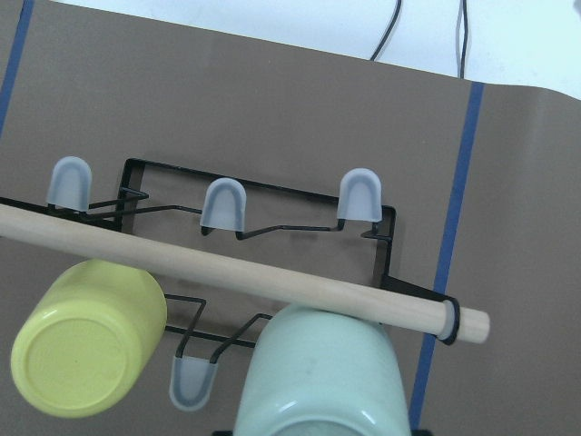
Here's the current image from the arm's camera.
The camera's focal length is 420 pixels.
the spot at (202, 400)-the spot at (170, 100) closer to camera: the spot at (202, 400)
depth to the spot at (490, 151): 13.9 inches
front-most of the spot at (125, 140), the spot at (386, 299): the spot at (386, 299)
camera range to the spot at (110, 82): 14.5 inches
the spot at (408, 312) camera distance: 7.0 inches
